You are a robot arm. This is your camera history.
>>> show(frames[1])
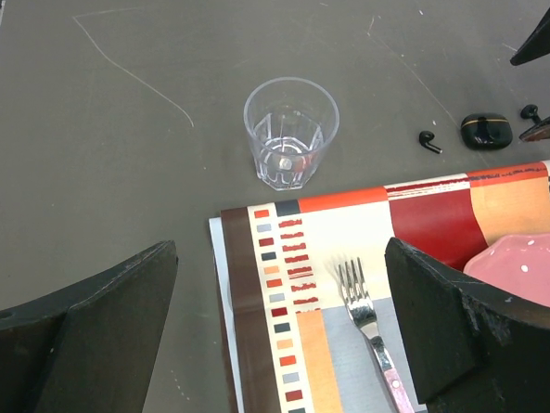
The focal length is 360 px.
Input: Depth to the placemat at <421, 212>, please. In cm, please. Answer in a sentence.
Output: I'd say 37.1 centimetres.
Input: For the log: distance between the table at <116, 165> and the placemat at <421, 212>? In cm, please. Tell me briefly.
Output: 32.6 centimetres or so.
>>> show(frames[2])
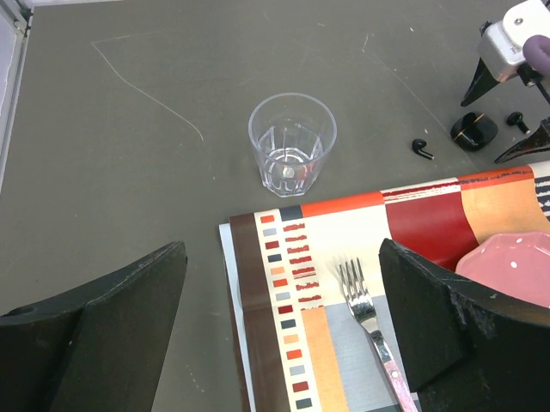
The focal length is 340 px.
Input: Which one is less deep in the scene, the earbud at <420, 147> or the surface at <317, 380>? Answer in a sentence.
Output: The surface at <317, 380> is closest.
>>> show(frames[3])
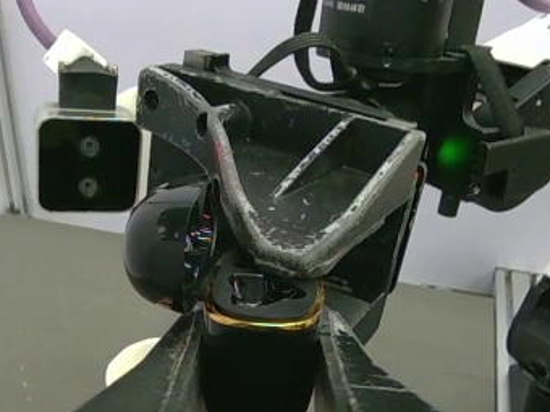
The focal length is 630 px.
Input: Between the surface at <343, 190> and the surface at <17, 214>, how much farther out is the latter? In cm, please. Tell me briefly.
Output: by 82.7 centimetres
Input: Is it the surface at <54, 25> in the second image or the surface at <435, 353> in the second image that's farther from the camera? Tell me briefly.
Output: Farther: the surface at <54, 25> in the second image
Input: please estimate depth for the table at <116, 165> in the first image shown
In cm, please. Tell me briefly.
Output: About 38.9 centimetres.
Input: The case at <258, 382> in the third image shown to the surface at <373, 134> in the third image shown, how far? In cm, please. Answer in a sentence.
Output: The distance is about 10.1 centimetres.
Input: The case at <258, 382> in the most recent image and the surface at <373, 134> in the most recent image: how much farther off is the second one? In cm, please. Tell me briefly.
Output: Roughly 8.0 centimetres farther from the camera.
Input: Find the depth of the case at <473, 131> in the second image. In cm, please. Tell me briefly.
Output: 40.4 centimetres from the camera.
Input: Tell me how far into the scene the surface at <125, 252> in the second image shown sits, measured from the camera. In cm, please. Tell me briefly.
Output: About 35.5 centimetres from the camera.
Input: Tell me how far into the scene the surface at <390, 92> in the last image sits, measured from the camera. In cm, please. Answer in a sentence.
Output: I'd estimate 27.7 centimetres.
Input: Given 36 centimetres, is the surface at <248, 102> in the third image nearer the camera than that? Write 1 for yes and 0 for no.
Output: 1
